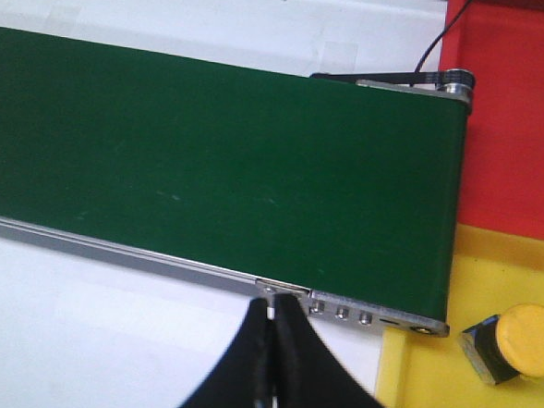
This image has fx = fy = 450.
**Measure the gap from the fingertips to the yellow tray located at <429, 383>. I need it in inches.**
9.2 inches

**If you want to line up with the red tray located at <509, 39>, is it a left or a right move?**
right

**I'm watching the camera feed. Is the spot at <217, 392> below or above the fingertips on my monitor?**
below

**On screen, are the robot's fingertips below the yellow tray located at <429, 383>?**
no

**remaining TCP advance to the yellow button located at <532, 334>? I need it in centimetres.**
10.8 centimetres

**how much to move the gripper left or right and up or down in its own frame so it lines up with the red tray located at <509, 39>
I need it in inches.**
right: 8.2 inches, up: 2.7 inches

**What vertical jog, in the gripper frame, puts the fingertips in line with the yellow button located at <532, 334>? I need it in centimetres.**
down: 7.7 centimetres

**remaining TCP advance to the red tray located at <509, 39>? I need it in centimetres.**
34.0 centimetres

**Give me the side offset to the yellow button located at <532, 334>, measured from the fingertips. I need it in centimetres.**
right: 13.6 centimetres

